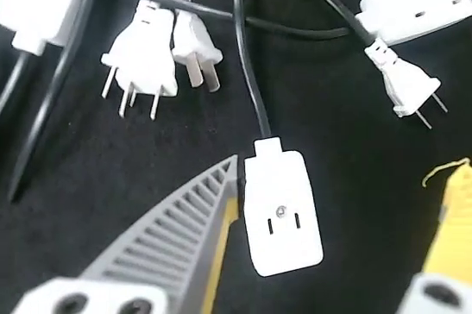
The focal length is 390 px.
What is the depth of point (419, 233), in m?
0.20
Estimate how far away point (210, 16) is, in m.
0.18
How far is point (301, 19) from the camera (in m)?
0.20
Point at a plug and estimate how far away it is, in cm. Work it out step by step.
Location: (405, 84)
Edge pixels: (392, 101), (416, 66)
Size in the image = sqrt((416 - 392)**2 + (101 - 66)**2) = 42 px
Physical size ~ 2.1 cm
Depth = focal length * physical size / size in the image = 390 * 2.1 / 42 = 19.5 cm
